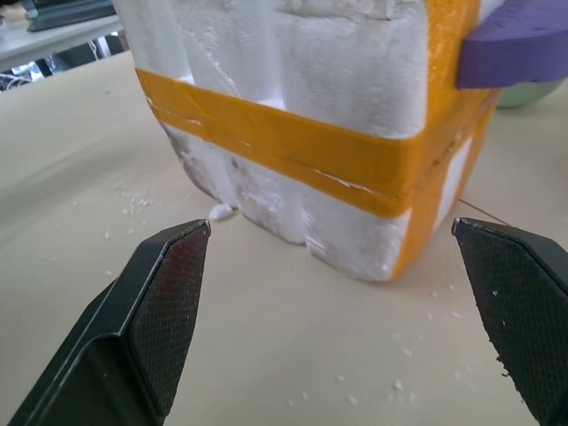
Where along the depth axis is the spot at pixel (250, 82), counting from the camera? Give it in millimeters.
Roughly 197 mm.

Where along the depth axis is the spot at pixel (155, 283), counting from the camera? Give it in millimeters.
Roughly 67 mm.

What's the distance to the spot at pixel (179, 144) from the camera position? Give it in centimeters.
Roughly 31.2 cm.

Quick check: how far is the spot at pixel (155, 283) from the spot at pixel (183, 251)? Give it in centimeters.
Roughly 1.6 cm.

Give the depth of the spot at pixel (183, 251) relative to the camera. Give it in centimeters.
Roughly 8.2 cm.

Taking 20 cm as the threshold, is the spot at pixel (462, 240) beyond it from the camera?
No.

